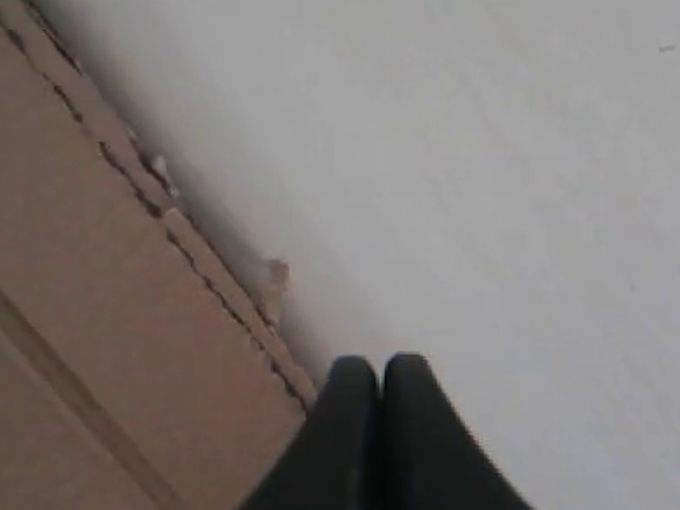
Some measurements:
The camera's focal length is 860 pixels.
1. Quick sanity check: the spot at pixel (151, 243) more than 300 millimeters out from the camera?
no
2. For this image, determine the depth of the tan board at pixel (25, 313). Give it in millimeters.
roughly 255 millimeters
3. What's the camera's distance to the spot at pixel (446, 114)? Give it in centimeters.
roughly 21.4 centimeters
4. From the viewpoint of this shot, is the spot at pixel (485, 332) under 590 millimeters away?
yes
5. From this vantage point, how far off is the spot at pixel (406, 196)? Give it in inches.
roughly 8.9 inches
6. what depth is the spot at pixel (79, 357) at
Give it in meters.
roughly 0.260 meters
